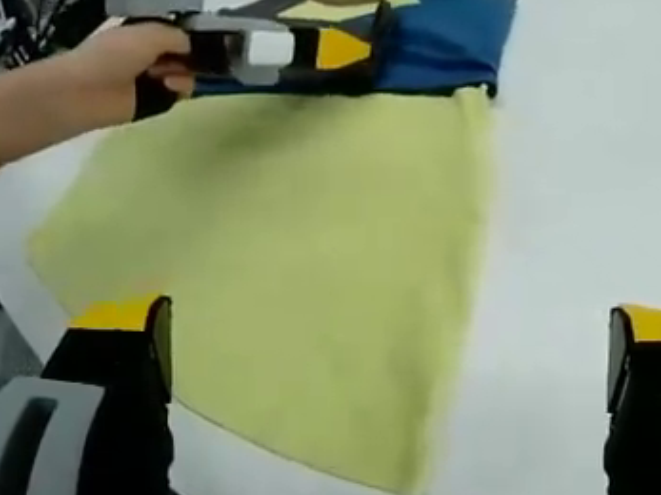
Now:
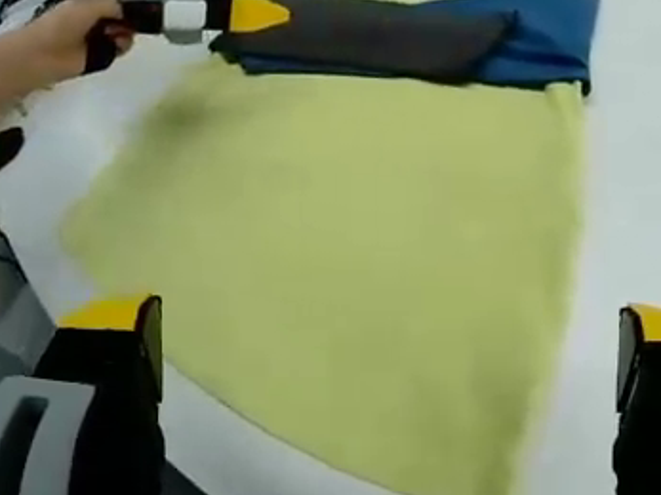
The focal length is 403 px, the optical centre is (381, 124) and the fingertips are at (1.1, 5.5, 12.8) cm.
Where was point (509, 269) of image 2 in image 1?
[414, 264]
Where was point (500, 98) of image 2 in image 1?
[410, 105]
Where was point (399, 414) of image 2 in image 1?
[323, 400]
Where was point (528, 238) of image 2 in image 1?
[432, 236]
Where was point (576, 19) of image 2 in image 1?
[489, 25]
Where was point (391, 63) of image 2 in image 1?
[312, 79]
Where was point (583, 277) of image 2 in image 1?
[487, 269]
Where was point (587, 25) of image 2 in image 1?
[501, 30]
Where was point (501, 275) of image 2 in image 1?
[408, 270]
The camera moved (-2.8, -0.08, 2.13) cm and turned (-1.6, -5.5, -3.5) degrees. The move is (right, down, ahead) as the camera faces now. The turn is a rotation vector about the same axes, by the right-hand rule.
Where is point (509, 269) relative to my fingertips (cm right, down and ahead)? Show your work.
Same point in image 1: (414, 264)
Lens distortion: too large to triangulate
Depth ≈ 17.2 cm
Right of the camera ≈ 5.9 cm
Down from the camera ≈ 6.8 cm
From the fingertips = (right, down, depth) − fingertips = (5.9, 6.8, 17.2) − (1.1, 5.5, 12.8) = (4.8, 1.3, 4.4) cm
Is that point where the fingertips would close? no
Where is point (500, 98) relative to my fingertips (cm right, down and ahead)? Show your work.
Same point in image 1: (410, 105)
Lens distortion: small
With the camera's turn undone = (410, 105) rotated by (1.6, 5.5, 3.5) degrees = (451, 96)
Disparity in x = 451 − 500 = -49 px
Pixels from centre = 451 − 381 = 70 px
Depth = (focal length × move right − pixels from centre × move ahead) / disparity = (403 × (-2.8) − 70 × 2.13) / (-49) = (-1128.4 − 149.1) / (-49) = -1277.5 / (-49) = 26.1 cm
Right of the camera ≈ 7.9 cm
Down from the camera ≈ -1.7 cm
From the fingertips = (right, down, depth) − fingertips = (7.9, -1.7, 26.1) − (1.1, 5.5, 12.8) = (6.8, -7.2, 13.3) cm
Is that point where the fingertips would close? no
